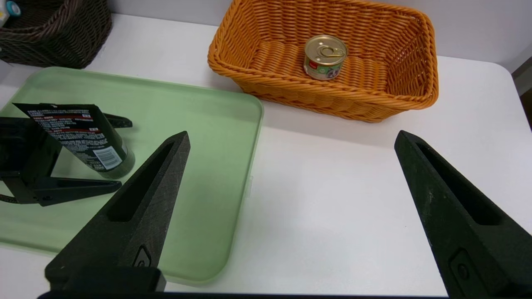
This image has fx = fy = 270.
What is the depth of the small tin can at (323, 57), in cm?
41.5
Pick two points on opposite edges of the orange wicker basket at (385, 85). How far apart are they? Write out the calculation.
Physical span: about 29.6 cm
Edge pixels: (213, 40), (436, 71)
Span in the image = sqrt((436 - 213)^2 + (71 - 40)^2) = 225 px
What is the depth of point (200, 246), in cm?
31.4
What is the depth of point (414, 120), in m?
0.413
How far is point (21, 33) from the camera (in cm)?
35.2
